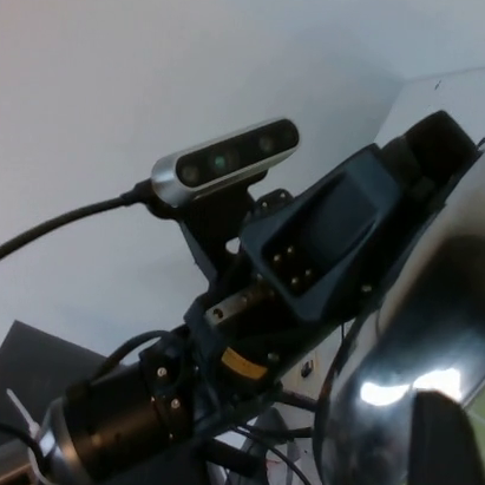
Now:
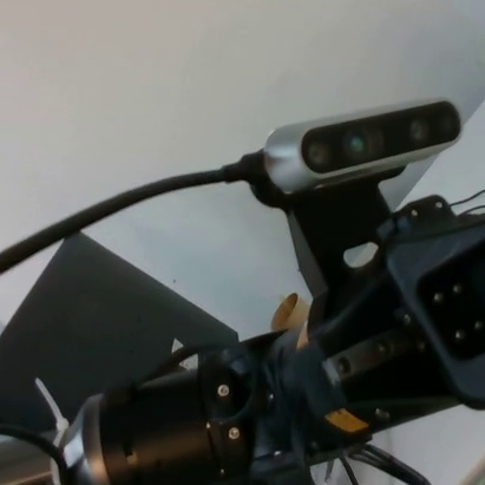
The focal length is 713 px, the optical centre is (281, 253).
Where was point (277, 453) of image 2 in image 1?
moved
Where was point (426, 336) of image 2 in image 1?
moved
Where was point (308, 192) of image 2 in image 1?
moved
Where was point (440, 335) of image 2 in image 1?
moved
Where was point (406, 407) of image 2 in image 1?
moved
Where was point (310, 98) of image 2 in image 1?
hidden
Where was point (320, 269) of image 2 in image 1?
moved
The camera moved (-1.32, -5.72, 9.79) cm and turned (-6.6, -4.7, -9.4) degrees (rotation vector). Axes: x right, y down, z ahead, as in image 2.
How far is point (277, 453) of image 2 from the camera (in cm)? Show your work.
Same point in image 1: it moved, so can't triangulate
Depth by eye ≈ 31.9 cm
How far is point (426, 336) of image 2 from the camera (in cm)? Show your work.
Same point in image 1: it moved, so can't triangulate
Depth by eye ≈ 20.4 cm
